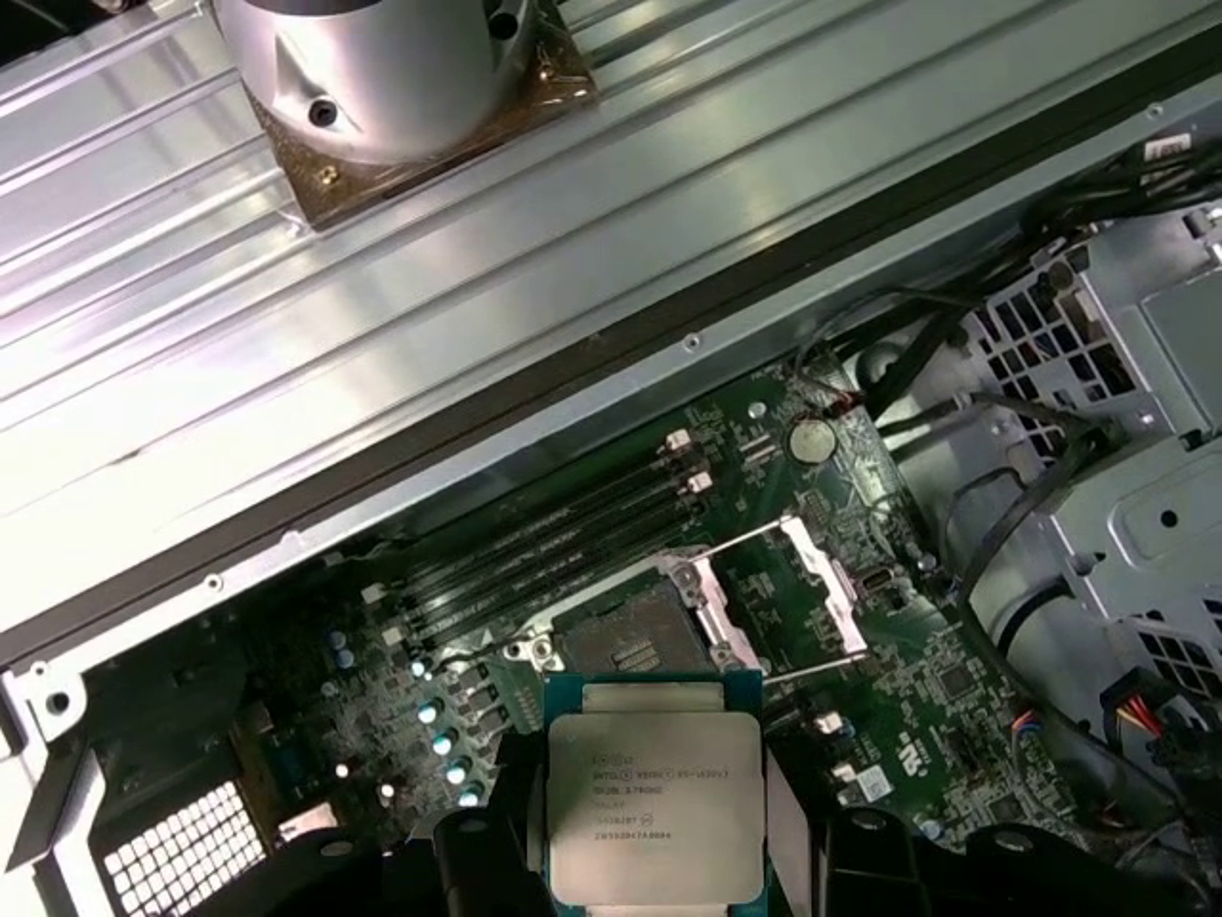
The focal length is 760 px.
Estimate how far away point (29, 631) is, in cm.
19.1
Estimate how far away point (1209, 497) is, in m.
0.26
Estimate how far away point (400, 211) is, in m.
0.38
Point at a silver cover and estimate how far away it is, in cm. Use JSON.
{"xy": [405, 75], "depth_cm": 32.2}
